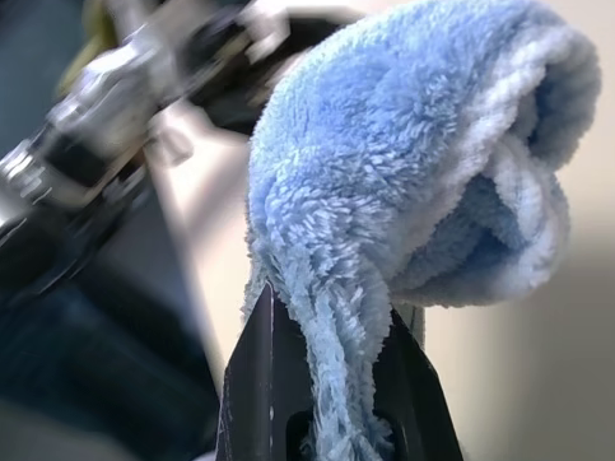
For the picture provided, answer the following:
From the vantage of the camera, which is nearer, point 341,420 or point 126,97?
point 341,420

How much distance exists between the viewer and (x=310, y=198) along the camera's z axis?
3.60 inches

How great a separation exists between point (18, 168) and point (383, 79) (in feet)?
1.14

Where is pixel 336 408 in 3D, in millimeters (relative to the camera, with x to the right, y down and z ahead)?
(5, 29, 80)

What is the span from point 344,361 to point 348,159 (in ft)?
0.12

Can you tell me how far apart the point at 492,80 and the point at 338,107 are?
27 mm

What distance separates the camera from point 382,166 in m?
0.09

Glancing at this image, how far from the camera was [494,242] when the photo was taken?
113mm

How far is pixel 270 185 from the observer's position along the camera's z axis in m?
0.10

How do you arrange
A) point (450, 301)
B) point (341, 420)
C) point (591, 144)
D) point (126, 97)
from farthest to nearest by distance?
point (126, 97) > point (591, 144) > point (450, 301) > point (341, 420)

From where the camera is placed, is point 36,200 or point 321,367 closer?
point 321,367

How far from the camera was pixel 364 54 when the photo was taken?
0.10 metres

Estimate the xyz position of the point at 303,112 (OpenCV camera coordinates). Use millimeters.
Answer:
(-1, -23, 100)

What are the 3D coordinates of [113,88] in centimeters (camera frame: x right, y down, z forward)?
(-13.7, -10.0, 34.8)

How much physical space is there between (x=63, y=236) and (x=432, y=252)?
1.131 feet

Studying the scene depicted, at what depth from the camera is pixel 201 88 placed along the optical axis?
333 mm

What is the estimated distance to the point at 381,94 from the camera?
3.70 inches

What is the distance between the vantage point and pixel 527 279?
10.9cm

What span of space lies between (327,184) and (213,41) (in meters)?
0.27

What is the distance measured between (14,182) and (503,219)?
355 millimetres

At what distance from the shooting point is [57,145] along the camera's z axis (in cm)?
36.0

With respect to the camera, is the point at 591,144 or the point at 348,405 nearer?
the point at 348,405

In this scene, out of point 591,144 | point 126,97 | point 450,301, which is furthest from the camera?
point 126,97
